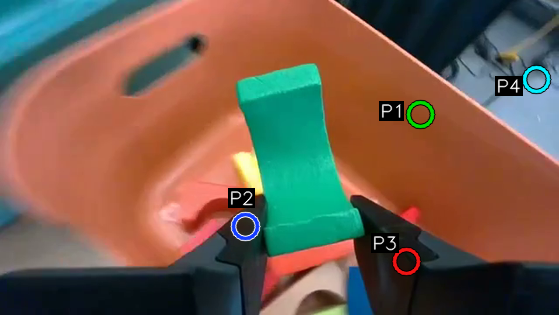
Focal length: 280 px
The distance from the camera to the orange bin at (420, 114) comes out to 17cm.
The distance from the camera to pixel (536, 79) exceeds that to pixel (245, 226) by 115cm.
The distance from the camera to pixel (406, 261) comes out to 6cm.
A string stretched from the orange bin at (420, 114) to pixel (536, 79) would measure 152cm.
